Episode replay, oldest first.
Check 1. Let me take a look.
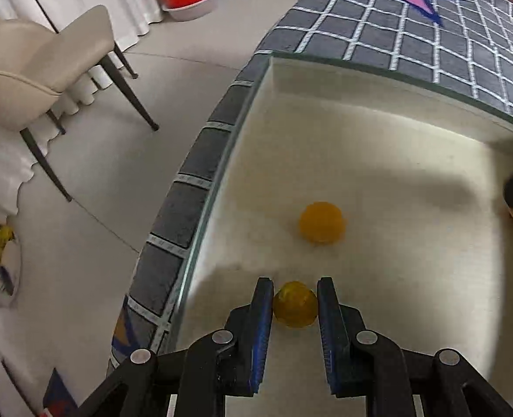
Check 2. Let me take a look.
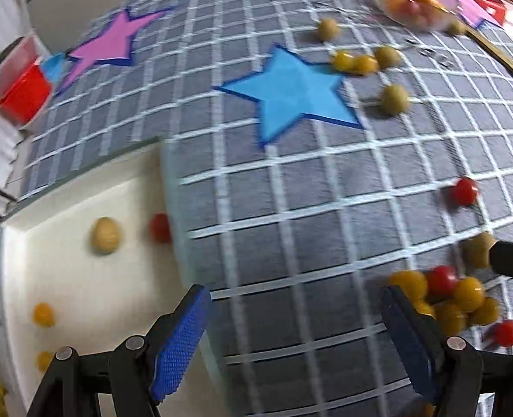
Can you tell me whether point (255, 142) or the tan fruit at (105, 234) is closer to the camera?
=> the tan fruit at (105, 234)
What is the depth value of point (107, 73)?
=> 28.1 centimetres
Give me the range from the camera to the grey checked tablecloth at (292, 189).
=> 18.6 centimetres
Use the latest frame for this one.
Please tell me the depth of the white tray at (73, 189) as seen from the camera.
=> 19.3 centimetres
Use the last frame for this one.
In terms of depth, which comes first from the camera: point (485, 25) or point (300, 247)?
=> point (300, 247)
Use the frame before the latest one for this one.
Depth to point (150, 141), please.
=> 90.5 centimetres
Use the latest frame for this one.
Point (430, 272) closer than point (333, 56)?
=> yes
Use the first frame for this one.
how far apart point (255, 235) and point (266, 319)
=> 5.8 centimetres
